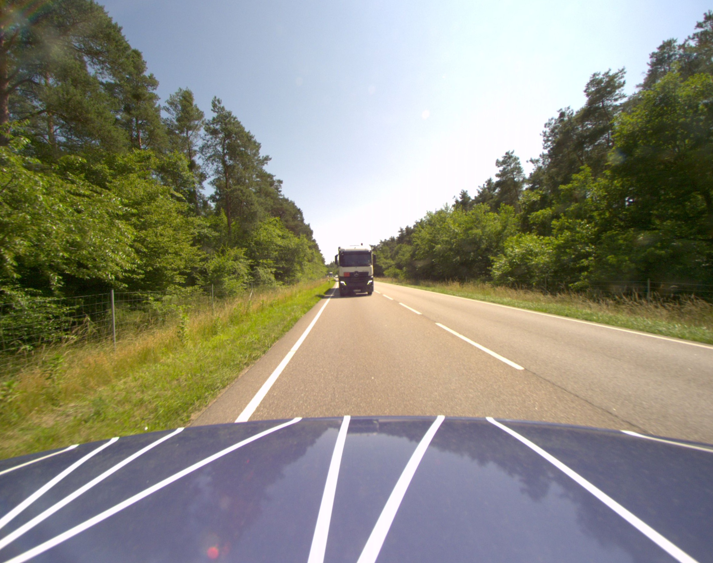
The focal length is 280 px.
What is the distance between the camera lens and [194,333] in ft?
22.9

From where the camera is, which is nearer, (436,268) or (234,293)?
(234,293)

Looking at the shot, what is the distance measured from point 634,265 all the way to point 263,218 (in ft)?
100

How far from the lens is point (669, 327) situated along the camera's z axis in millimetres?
7801

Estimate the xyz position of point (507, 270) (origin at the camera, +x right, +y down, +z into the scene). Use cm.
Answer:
(1101, -83, 2063)

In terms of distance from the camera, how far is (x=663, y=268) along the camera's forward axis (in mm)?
13073

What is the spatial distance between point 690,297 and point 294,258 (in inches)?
1246

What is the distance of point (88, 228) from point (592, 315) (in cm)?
1492

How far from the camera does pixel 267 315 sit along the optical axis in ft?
37.7

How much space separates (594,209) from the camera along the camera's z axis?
16.7 metres

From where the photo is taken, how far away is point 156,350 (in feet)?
18.0

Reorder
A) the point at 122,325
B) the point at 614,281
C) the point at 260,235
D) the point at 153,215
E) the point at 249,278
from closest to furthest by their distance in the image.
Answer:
the point at 122,325, the point at 153,215, the point at 614,281, the point at 249,278, the point at 260,235

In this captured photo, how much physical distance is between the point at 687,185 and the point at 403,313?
14.9 meters

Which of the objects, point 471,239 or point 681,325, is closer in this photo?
point 681,325

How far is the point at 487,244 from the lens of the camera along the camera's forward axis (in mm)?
30693

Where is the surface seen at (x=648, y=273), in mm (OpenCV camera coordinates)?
(13225, -377, 13064)

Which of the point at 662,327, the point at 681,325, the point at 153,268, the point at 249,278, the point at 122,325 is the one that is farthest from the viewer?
the point at 249,278

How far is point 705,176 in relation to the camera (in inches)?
621

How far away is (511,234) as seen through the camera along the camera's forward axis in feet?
106

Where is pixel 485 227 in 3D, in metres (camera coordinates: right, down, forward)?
(14.37, -6.02, 31.54)

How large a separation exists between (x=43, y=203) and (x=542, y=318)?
14.1 meters

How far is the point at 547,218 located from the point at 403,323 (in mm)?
23512
